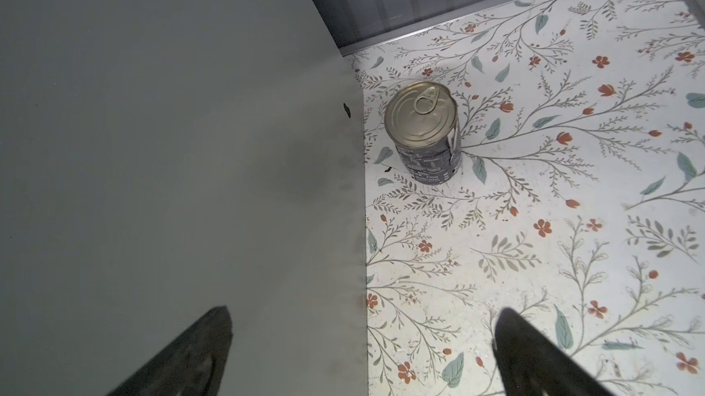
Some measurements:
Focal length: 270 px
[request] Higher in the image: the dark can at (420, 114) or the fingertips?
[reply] the dark can at (420, 114)
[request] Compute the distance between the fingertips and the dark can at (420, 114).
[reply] 21.7cm
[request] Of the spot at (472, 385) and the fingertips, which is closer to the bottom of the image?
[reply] the spot at (472, 385)
